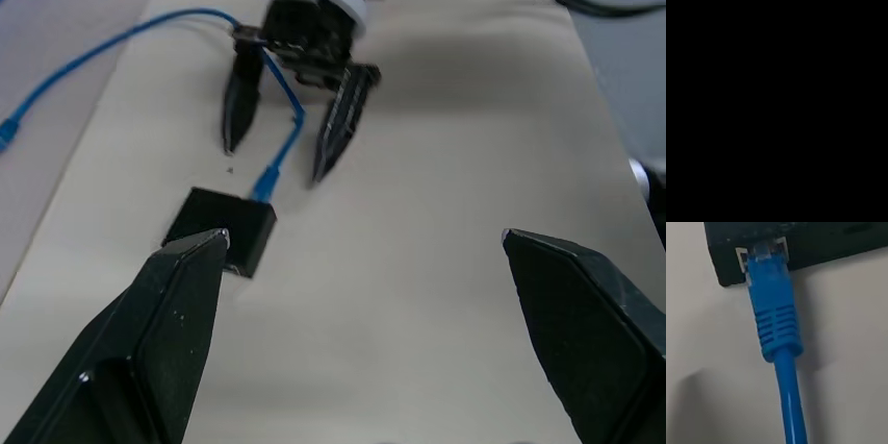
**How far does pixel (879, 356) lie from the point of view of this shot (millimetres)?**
110

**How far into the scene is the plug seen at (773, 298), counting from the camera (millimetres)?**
112

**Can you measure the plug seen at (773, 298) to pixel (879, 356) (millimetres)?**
30

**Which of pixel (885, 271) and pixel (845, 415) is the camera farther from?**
pixel (885, 271)

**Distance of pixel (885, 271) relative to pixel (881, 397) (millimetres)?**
39

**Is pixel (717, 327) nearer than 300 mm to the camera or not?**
Yes

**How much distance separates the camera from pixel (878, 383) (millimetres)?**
107

